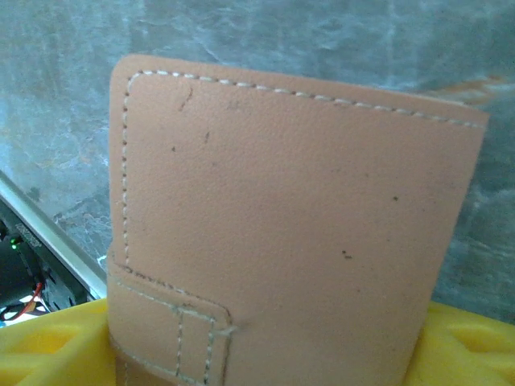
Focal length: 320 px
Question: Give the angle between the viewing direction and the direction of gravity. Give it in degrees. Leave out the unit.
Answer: 43

